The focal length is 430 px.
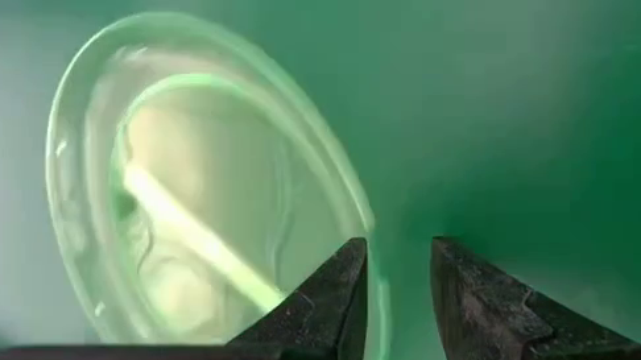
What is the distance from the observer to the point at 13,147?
0.749ft

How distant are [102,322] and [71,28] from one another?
5.31 inches

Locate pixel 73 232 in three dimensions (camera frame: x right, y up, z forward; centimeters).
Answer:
(-11.4, -2.5, 20.9)

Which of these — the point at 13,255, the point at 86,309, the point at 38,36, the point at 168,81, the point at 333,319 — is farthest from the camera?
the point at 13,255

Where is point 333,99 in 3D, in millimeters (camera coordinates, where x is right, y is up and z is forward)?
(4, 23, 121)

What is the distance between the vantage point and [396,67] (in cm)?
10.9

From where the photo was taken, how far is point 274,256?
148 mm

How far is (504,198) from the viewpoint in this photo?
101mm

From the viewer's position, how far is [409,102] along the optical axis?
0.358 ft

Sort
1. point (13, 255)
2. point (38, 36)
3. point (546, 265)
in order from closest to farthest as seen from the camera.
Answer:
point (546, 265) → point (38, 36) → point (13, 255)

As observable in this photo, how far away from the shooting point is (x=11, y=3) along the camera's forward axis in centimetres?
19.7

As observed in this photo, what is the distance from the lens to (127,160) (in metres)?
0.18

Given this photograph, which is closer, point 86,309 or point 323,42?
point 323,42

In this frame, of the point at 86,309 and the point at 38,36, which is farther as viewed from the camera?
the point at 86,309

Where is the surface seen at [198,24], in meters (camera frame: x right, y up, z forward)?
(-0.039, 0.050, 0.142)

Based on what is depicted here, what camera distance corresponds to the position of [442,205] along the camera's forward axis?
0.11 m

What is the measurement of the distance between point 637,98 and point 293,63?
0.09 meters

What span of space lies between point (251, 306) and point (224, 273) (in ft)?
0.05

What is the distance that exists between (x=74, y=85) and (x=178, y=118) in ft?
0.19

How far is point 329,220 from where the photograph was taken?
0.435 ft

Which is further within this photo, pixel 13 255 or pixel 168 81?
pixel 13 255

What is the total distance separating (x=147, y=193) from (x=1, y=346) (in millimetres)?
226

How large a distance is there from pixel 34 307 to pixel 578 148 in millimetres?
296
